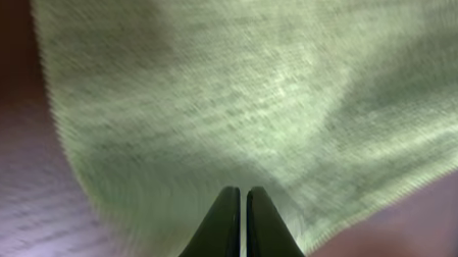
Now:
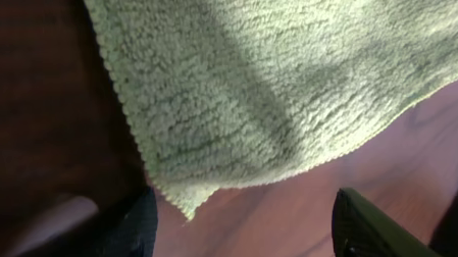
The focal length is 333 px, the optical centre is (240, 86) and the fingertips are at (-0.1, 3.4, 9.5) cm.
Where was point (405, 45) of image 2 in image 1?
[351, 167]
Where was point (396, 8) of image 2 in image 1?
[343, 133]
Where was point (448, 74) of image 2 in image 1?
[382, 196]
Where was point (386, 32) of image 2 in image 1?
[332, 154]
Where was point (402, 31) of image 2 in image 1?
[348, 153]
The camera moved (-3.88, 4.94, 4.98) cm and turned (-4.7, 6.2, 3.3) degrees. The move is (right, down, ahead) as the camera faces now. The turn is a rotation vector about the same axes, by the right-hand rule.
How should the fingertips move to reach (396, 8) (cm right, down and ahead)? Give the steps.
In image 1: (343, 133)
Lens distortion: small
Without the rotation = (343, 133) rotated by (4.7, -6.2, -3.3) degrees = (306, 100)
Disparity in y = 100 - 8 = 92 px
Pixels from centre = 100 - 86 = 14 px
Depth = (focal length * move down - pixels from centre * move ahead) / disparity = (333 * 4.94 - 14 * 4.98) / 92 = (1645.02 - 69.72) / 92 = 1575.3 / 92 = 17.1 cm
Right of the camera = (x - centre x) * depth / focal length = (396 - 240) * 17.1 / 333 = 8.0 cm
Down from the camera = (y - centre y) * depth / focal length = (8 - 86) * 17.1 / 333 = -4.0 cm
From the fingertips = (right, down, depth) - fingertips = (8.0, -4.0, 17.1) - (-0.1, 3.4, 9.5) = (8.1, -7.4, 7.6) cm
Would closing now pinch that exact spot? no
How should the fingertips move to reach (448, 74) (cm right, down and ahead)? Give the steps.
In image 1: (382, 196)
Lens distortion: small
Without the rotation = (382, 196) rotated by (4.7, -6.2, -3.3) degrees = (343, 156)
Disparity in x = 343 - 448 = -105 px
Pixels from centre = 343 - 240 = 103 px
Depth = (focal length * move right - pixels from centre * move ahead) / disparity = (333 * (-3.88) - 103 * 4.98) / (-105) = (-1292.04 - 512.94) / (-105) = -1804.98 / (-105) = 17.2 cm
Right of the camera = (x - centre x) * depth / focal length = (448 - 240) * 17.2 / 333 = 10.7 cm
Down from the camera = (y - centre y) * depth / focal length = (74 - 86) * 17.2 / 333 = -0.6 cm
From the fingertips = (right, down, depth) - fingertips = (10.7, -0.6, 17.2) - (-0.1, 3.4, 9.5) = (10.8, -4.0, 7.7) cm
Would closing now pinch that exact spot? no
